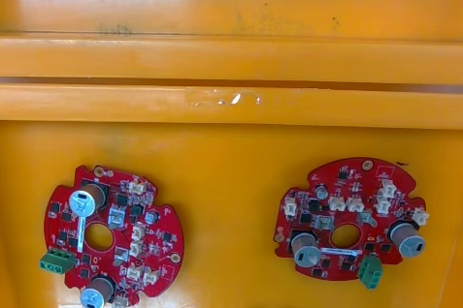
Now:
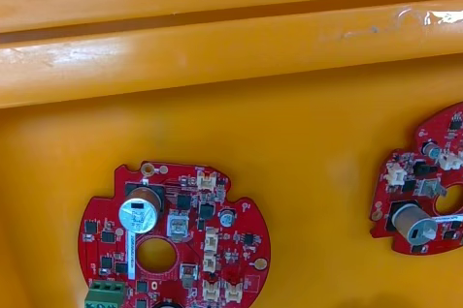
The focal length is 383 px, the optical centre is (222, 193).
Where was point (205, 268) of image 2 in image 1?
[130, 253]
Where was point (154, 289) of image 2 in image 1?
[95, 262]
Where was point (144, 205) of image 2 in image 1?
[86, 197]
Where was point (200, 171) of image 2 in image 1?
[136, 179]
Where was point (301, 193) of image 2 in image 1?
[218, 209]
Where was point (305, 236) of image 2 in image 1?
[220, 245]
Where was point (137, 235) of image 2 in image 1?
[86, 219]
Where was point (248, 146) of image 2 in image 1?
[178, 166]
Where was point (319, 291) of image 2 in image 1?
[231, 292]
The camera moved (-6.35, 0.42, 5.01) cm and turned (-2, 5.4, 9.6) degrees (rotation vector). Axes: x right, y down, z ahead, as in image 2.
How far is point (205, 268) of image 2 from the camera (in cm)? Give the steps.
In image 1: (130, 253)
Lens distortion: small
Corrected for the turn = (130, 253) rotated by (2, -5.4, -9.6) degrees = (102, 259)
Shift in x = 102 − 205 = -103 px
Pixels from centre = 102 − 222 = -120 px
Depth = (focal length × move right − pixels from centre × move ahead) ÷ shift = (383 × (-6.35) − (-120) × 5.01) ÷ (-103) = (-2432.05 − (-601.2)) ÷ (-103) = -1830.85 ÷ (-103) = 17.8 cm
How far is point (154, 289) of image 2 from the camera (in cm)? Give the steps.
In image 1: (95, 262)
Lens distortion: small
Corrected for the turn = (95, 262) rotated by (2, -5.4, -9.6) degrees = (67, 274)
Shift in x = 67 − 154 = -87 px
Pixels from centre = 67 − 222 = -155 px
Depth = (focal length × move right − pixels from centre × move ahead) ÷ shift = (383 × (-6.35) − (-155) × 5.01) ÷ (-87) = (-2432.05 − (-776.55)) ÷ (-87) = -1655.5 ÷ (-87) = 19.0 cm
